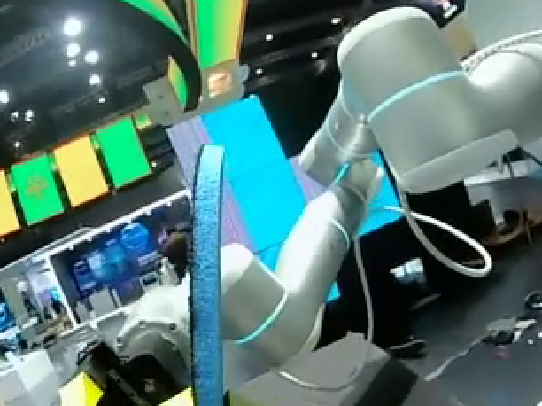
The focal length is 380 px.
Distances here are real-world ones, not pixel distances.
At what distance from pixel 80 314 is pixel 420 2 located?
30.015ft

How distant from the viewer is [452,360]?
71.36 inches

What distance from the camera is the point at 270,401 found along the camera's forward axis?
0.787m

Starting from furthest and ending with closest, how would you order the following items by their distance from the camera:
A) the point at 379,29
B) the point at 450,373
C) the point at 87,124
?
1. the point at 87,124
2. the point at 450,373
3. the point at 379,29

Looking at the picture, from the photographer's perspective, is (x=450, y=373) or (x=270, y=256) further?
(x=270, y=256)

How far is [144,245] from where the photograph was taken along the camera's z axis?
19.615ft

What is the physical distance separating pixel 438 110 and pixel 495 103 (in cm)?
7.8

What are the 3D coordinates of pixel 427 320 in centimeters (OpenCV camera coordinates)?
(116.0, 80.6, 246.7)

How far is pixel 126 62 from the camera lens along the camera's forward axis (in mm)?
5544

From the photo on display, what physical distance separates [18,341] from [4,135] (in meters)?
3.588

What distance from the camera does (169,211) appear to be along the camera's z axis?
6.128 meters

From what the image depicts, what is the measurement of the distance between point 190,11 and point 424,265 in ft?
13.197

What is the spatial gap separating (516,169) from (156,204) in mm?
5718

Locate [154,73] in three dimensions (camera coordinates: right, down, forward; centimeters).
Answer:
(-198.8, -235.6, 619.3)

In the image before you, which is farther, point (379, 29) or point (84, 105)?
point (84, 105)

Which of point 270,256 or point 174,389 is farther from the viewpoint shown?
point 270,256

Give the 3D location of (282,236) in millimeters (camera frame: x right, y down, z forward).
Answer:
(72, 209, 2344)

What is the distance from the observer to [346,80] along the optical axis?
38.0cm

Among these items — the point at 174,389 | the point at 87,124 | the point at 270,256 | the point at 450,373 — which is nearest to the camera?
the point at 174,389

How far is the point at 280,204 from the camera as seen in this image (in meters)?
2.359

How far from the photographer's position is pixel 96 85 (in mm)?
5675

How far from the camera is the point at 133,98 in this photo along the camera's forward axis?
647.1cm

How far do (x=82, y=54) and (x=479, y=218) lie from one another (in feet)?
18.215
